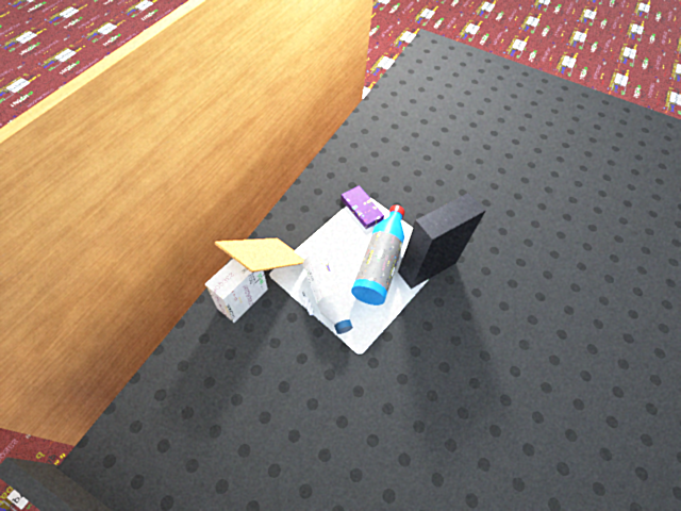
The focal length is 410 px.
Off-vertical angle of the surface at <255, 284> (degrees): 0
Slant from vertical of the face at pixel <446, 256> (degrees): 0
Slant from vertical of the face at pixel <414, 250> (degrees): 0
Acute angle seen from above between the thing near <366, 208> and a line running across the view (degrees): 56
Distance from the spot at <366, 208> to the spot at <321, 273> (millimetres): 203
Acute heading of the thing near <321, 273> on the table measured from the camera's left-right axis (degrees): 70
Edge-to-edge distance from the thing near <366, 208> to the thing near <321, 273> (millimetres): 106
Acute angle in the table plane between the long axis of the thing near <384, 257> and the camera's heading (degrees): 15
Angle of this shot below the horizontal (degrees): 59
